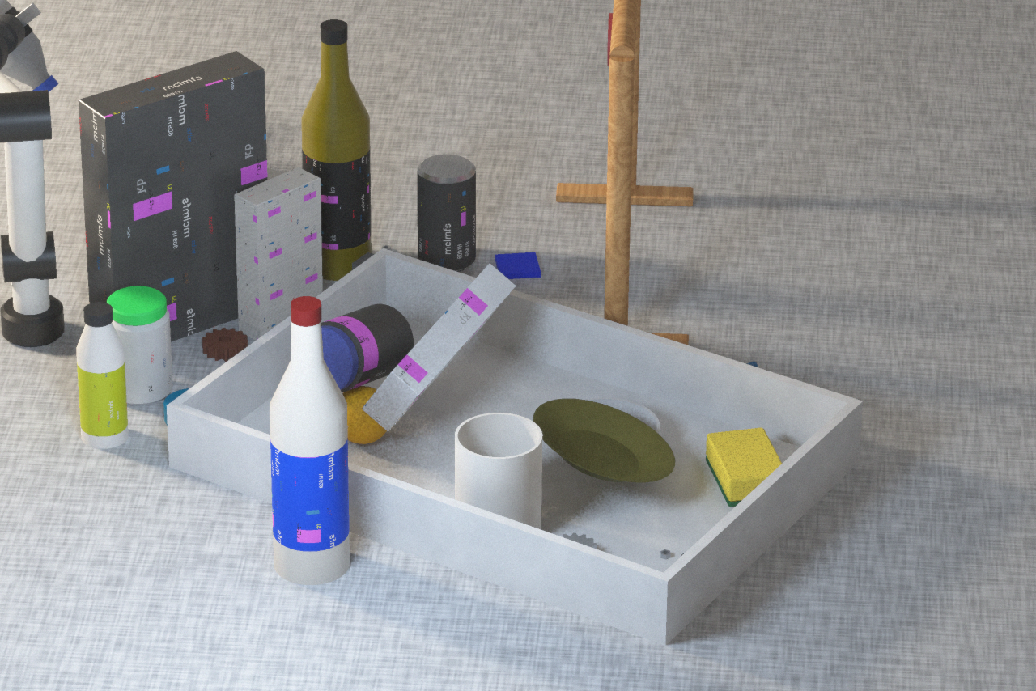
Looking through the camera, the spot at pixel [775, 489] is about 397 centimeters away.
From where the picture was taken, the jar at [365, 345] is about 410 centimeters away.
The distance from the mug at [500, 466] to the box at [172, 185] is 56 centimeters.
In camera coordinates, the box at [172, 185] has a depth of 425 centimeters.
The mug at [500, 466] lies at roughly 392 centimeters from the camera.
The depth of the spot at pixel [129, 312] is 417 centimeters.
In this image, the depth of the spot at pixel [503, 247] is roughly 453 centimeters.
